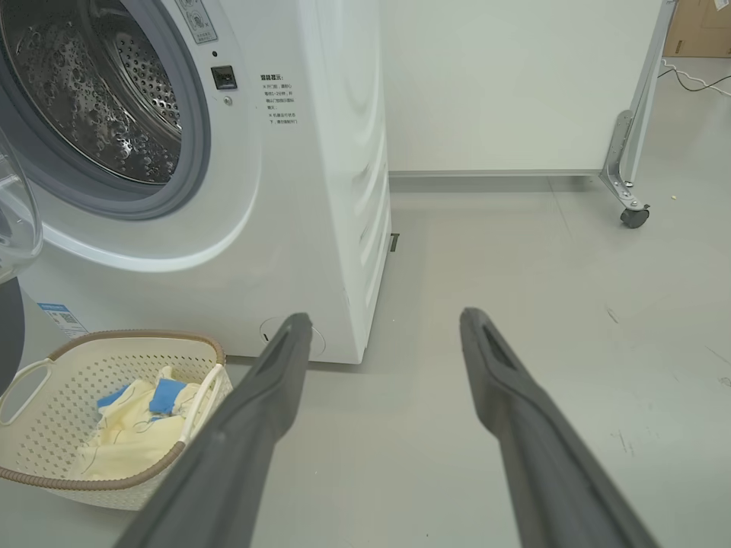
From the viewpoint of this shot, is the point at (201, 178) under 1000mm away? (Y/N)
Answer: Y.
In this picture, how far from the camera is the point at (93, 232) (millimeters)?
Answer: Around 565mm.
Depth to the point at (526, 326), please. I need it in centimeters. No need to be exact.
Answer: Around 69cm.
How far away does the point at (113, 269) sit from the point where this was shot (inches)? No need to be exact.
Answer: Around 23in.
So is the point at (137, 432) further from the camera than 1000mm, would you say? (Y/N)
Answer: N.
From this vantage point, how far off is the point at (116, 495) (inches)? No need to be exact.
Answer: Around 17in.
